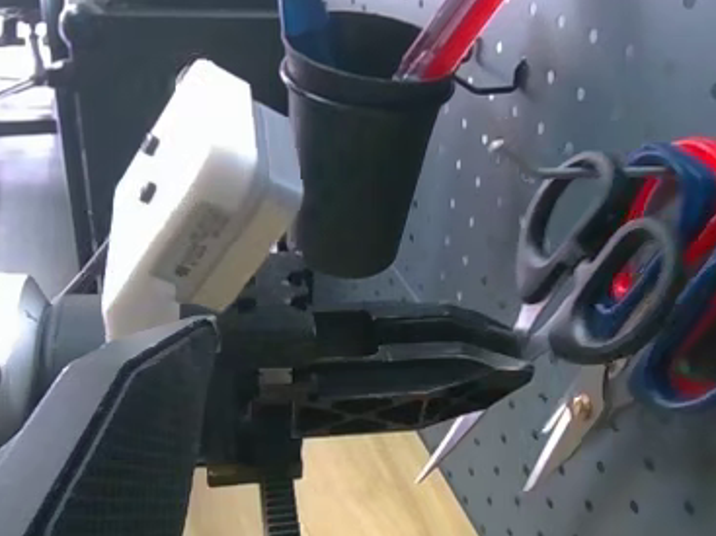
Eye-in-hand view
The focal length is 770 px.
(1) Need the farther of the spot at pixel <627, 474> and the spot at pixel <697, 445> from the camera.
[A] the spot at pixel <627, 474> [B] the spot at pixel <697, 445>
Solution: A
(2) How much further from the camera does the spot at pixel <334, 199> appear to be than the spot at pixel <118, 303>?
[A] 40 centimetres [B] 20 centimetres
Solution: B
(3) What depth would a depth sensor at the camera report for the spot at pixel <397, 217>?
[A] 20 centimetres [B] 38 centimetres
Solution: B
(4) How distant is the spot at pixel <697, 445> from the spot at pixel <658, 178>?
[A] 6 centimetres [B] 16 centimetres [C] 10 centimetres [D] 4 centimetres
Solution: C
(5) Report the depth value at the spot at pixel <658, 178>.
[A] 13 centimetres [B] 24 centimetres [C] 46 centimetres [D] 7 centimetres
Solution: B
